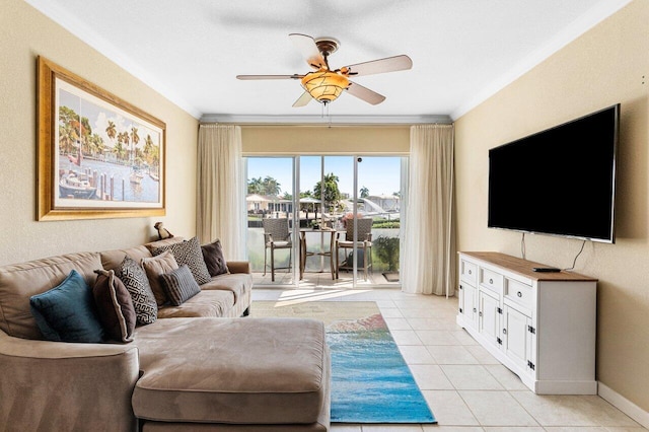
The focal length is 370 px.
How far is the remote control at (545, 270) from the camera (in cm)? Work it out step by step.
Opposite edges: (532, 269), (561, 269)
Physical span parallel to the image plane ≈ 20.9 cm
Span in the image = 561 − 532 = 29 px
Distance from the camera = focal length × physical span / span in the image = 370 × 20.9 / 29 = 266.7 cm
